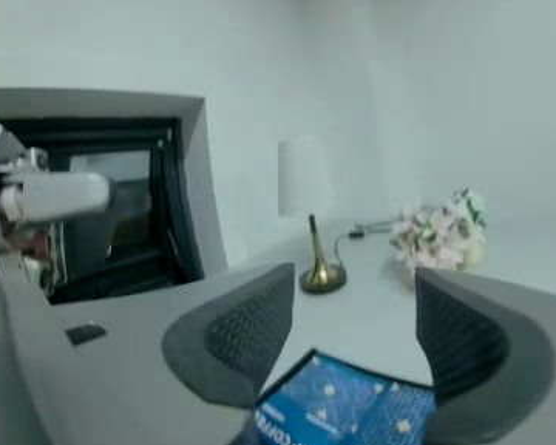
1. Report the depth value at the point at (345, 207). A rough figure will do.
116cm
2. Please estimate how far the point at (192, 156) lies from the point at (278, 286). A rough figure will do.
93cm
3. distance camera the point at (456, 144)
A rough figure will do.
78cm
